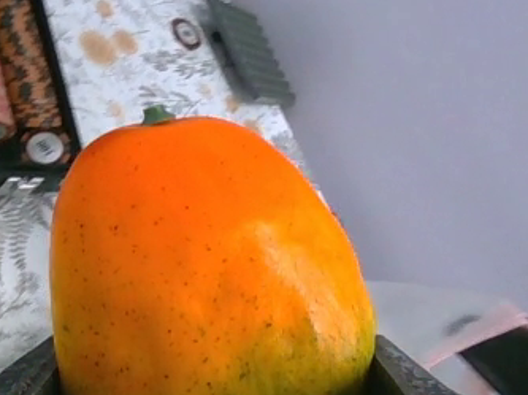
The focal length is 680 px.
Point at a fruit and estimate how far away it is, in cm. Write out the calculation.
Location: (214, 321)
Endpoints: (61, 375), (363, 375)
Size in the image = 363 - 61 = 302 px
Real size ≈ 5.1 cm
Distance = focal length × real size / size in the image = 680 × 5.1 / 302 = 11.5 cm
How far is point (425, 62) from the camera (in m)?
0.756
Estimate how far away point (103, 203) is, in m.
0.107
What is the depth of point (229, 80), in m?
0.785
